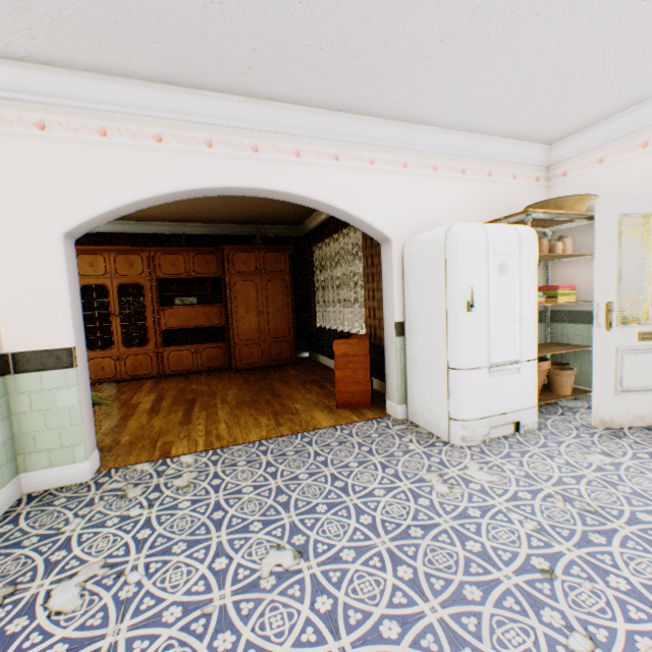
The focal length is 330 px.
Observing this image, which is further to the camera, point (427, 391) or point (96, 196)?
point (427, 391)

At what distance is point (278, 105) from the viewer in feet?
9.70

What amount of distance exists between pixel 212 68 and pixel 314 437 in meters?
3.32

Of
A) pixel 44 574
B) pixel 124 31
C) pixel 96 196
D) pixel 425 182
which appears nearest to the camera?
pixel 44 574

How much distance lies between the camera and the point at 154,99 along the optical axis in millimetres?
2672

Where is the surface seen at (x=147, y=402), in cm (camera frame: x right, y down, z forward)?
(-268, 115, 489)

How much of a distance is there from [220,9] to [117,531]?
3.32 m

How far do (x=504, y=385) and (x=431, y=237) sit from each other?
1577 millimetres

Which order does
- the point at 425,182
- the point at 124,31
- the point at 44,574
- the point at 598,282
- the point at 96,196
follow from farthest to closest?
the point at 425,182, the point at 598,282, the point at 96,196, the point at 124,31, the point at 44,574

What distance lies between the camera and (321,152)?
3.25 meters

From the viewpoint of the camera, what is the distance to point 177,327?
661 centimetres

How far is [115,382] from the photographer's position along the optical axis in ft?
20.9

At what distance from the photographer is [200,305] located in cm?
672

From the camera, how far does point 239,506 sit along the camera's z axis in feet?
7.45

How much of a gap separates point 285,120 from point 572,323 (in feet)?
13.5

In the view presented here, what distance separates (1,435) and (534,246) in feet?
15.5

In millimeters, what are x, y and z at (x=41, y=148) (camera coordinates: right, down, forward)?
(-2178, -1360, 2494)

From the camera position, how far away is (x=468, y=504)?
217 cm

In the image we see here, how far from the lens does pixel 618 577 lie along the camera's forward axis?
1.58 meters

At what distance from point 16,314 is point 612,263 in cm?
504

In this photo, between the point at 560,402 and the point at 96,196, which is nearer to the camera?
the point at 96,196

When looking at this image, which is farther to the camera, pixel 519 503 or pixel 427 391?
pixel 427 391

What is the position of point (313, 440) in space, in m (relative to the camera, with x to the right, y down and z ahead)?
(-0.13, 1.15, 3.28)
